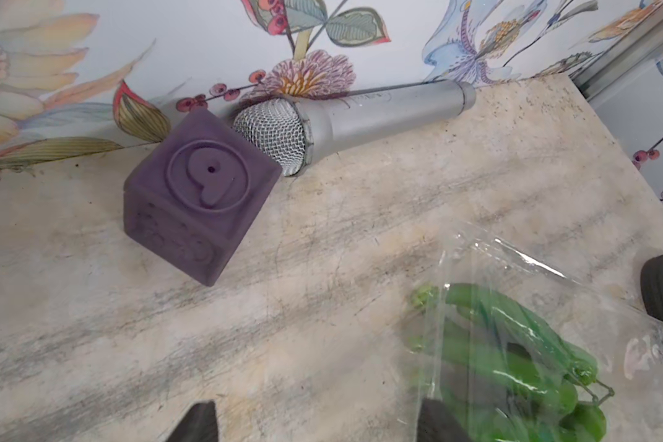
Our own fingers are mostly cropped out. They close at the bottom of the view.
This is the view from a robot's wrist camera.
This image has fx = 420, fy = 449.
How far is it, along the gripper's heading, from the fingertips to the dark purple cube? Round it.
0.11 m
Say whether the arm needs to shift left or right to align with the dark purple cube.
Left
